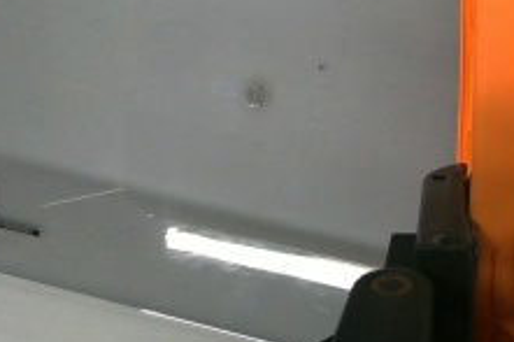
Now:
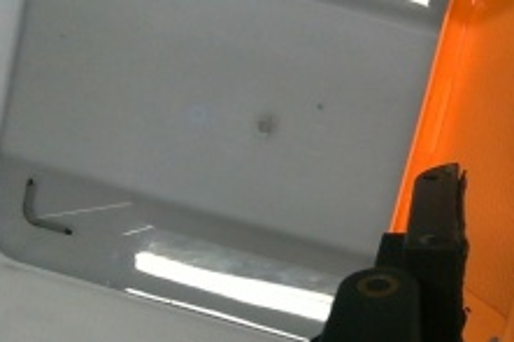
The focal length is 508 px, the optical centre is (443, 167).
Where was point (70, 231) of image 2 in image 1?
[38, 232]
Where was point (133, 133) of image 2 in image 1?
[100, 112]
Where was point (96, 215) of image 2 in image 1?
[67, 212]
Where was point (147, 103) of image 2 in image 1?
[113, 74]
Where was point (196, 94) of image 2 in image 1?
[170, 59]
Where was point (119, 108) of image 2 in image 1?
[81, 82]
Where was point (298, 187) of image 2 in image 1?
[302, 169]
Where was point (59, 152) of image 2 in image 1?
[16, 139]
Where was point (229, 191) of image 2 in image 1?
[219, 178]
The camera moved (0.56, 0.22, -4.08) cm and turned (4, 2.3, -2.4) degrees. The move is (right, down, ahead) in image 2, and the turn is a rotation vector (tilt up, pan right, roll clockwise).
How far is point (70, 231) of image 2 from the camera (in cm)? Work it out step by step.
Match in image 1: (38, 232)
Lens distortion: small
With the camera's turn undone = (38, 232) rotated by (-4, -2.3, 2.4) degrees = (-4, 253)
Disparity in x = -4 - 70 = -74 px
Pixels from centre = -4 - 443 = -447 px
Depth = (focal length × move right - pixels from centre × move ahead) / disparity = (508 × 0.56 - (-447) × (-4.08)) / (-74) = (284.48 - 1823.76) / (-74) = -1539.28 / (-74) = 20.8 cm
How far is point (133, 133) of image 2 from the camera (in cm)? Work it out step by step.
Match in image 1: (100, 112)
Lens distortion: small
With the camera's turn undone = (100, 112) rotated by (-4, -2.3, 2.4) degrees = (74, 132)
Disparity in x = 74 - 133 = -59 px
Pixels from centre = 74 - 443 = -369 px
Depth = (focal length × move right - pixels from centre × move ahead) / disparity = (508 × 0.56 - (-369) × (-4.08)) / (-59) = (284.48 - 1505.52) / (-59) = -1221.04 / (-59) = 20.7 cm
